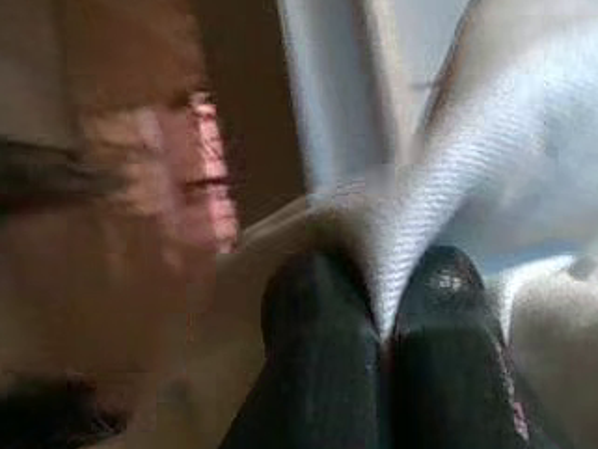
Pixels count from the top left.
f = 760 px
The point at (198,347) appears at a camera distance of 11 cm.
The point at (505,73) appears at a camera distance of 9 cm.
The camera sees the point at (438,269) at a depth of 8 cm.
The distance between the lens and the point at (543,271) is 10 cm.
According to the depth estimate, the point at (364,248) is 8 cm from the camera.
